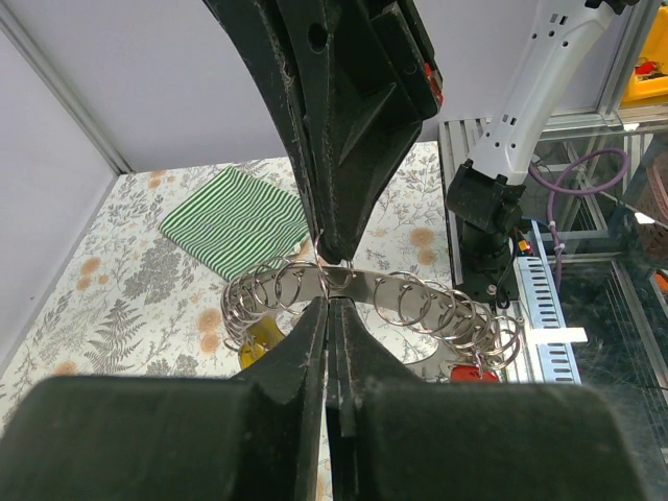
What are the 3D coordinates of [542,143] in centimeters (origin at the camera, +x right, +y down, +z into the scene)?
(37.8, -20.7, 74.0)

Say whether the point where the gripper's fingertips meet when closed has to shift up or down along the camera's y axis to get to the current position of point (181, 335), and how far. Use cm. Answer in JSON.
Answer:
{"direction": "down", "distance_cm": 10.3}

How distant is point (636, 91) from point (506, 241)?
44.0cm

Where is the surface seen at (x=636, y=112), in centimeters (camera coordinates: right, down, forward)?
(54.7, -26.2, 73.0)

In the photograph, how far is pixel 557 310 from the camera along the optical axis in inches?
20.77

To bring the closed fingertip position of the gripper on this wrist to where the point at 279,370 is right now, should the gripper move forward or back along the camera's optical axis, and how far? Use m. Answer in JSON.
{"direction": "back", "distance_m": 0.068}

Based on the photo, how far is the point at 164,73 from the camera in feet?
2.531

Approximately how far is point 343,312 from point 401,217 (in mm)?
573

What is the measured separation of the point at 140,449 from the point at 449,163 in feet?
2.503

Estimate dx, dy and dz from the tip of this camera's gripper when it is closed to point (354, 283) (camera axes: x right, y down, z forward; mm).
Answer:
(11, -7, 19)

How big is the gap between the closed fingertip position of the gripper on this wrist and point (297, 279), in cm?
3.1

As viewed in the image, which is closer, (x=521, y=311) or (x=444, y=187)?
(x=521, y=311)

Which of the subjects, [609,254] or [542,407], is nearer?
[542,407]

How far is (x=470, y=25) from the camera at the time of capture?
669 millimetres

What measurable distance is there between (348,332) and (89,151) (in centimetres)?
97.7

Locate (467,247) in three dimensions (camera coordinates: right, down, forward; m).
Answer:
(0.188, -0.011, 0.583)

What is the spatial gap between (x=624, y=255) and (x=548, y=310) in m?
0.145

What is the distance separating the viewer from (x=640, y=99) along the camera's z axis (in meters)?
0.730

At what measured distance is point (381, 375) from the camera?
79mm

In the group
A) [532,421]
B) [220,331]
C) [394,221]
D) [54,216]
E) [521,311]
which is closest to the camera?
[532,421]

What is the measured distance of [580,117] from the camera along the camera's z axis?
747 mm

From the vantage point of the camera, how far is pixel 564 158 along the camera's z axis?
2.309 feet

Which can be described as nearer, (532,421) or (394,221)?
(532,421)

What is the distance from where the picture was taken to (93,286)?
2.359 feet

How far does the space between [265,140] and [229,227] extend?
251mm

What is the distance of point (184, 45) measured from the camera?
72.5cm

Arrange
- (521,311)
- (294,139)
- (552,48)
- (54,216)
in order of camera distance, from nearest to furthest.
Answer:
(294,139) → (552,48) → (521,311) → (54,216)
